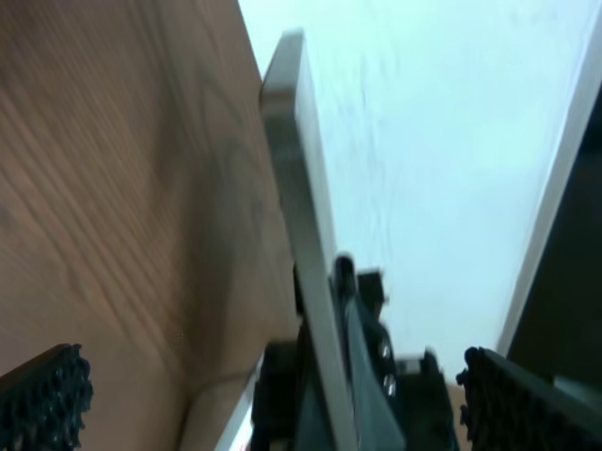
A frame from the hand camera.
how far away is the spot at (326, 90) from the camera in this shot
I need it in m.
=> Approx. 0.515m
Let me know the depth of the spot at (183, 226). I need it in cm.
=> Approx. 45.5cm
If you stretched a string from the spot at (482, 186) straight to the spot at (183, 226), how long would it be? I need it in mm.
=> Approx. 391mm
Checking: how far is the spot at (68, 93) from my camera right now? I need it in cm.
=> Approx. 30.6cm
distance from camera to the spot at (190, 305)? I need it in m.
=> Approx. 0.495m
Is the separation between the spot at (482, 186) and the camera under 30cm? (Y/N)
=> N
